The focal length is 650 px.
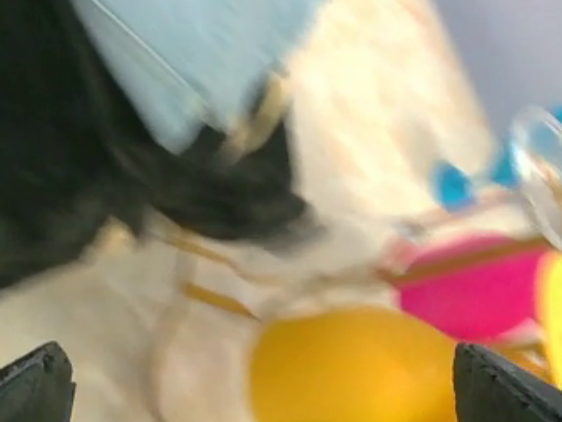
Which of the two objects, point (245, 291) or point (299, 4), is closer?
point (299, 4)

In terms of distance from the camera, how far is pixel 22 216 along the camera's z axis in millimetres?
370

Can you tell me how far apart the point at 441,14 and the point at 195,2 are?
0.709 metres

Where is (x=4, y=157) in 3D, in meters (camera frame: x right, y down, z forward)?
(-0.145, -0.028, 0.340)

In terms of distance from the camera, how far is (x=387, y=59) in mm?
851

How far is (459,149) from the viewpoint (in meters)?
0.889

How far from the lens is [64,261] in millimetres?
461

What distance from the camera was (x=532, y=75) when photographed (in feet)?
3.136

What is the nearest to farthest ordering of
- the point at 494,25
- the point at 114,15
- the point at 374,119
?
the point at 114,15 < the point at 374,119 < the point at 494,25

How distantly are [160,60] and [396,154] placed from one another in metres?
0.486

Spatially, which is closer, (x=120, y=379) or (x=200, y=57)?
(x=200, y=57)

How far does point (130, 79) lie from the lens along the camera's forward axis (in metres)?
0.362

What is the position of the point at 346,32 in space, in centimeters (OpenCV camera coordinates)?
(7.7, -21.3, 81.3)

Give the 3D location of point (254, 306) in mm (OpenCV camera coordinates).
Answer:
(-25, 89, 606)

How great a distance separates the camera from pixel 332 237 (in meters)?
0.695

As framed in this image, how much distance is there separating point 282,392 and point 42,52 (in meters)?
0.217

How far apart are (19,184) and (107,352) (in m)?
0.196

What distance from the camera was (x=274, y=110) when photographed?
50.1 cm

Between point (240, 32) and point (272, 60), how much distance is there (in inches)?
2.19

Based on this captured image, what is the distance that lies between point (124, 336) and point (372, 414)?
26.8cm

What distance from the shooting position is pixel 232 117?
423 mm

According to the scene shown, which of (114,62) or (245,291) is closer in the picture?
(114,62)

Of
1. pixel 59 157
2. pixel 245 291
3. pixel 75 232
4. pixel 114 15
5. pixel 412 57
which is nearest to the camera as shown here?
pixel 114 15
